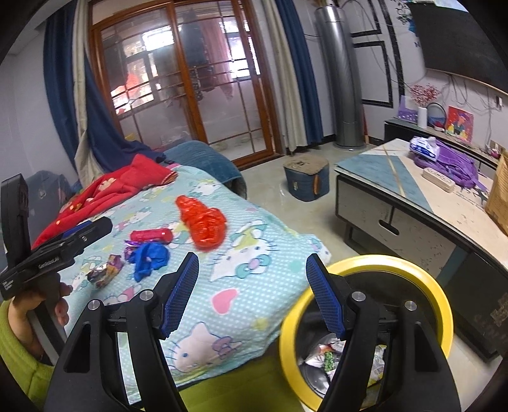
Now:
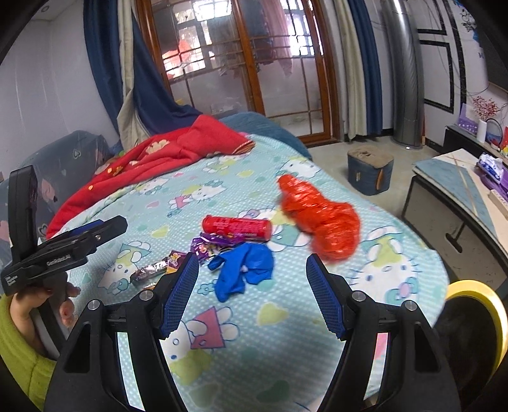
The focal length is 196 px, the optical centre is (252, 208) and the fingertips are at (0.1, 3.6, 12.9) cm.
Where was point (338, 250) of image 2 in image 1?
[201, 240]
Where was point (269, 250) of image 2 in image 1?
[164, 246]
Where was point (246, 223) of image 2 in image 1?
[153, 232]
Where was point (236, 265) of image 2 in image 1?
[140, 255]
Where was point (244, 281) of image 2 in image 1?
[151, 269]
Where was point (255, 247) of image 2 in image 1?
[152, 244]
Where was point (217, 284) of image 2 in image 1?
[135, 272]
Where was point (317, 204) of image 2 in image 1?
[196, 212]
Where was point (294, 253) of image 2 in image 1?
[183, 248]
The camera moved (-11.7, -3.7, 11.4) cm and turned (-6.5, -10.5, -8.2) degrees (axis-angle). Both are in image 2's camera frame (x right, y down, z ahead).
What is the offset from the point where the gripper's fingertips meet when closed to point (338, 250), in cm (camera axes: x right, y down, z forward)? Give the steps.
Match in image 1: (201, 240)
Lens distortion: too large to triangulate
Depth ~ 18.8 cm
Right of the camera ~ 9.0 cm
Down from the camera ~ 4.4 cm
Offset = (right, down, depth) - fingertips = (9.0, 4.4, 18.8) - (0.1, 3.6, 12.9) = (8.9, 0.8, 5.9) cm
Between the fingers? no
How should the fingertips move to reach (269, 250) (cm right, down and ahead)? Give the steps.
Match in image 1: (164, 246)
Lens distortion: too large to triangulate
Depth ~ 20.8 cm
Right of the camera = (x - centre x) * depth / focal length = (269 - 252) * 20.8 / 196 = 1.8 cm
Down from the camera = (y - centre y) * depth / focal length = (250 - 208) * 20.8 / 196 = 4.5 cm
Offset = (right, down, depth) - fingertips = (1.8, 4.5, 20.8) - (0.1, 3.6, 12.9) = (1.7, 0.9, 7.9) cm
Between the fingers? no
